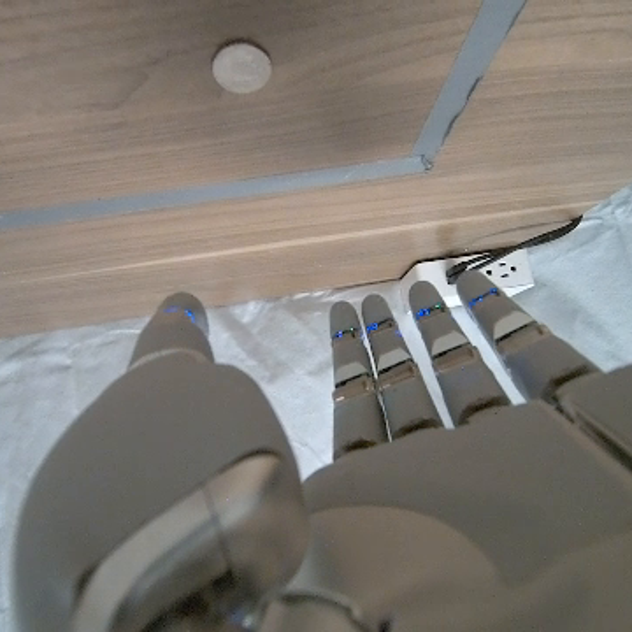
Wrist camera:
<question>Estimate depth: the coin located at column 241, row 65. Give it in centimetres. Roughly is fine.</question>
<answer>~16 cm.</answer>
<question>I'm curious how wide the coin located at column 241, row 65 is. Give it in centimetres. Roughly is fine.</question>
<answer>~2 cm.</answer>
